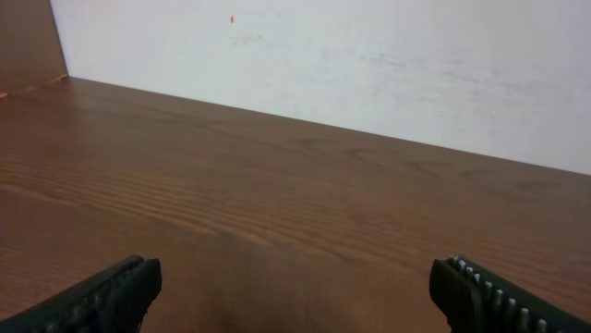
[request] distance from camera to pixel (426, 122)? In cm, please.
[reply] 59.1 cm.
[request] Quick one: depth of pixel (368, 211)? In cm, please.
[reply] 39.8 cm.
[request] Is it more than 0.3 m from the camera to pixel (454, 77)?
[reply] Yes.
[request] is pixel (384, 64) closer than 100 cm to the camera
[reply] Yes.
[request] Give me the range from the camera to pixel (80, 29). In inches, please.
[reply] 22.9 in.
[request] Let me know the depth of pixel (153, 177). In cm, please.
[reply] 39.1 cm.
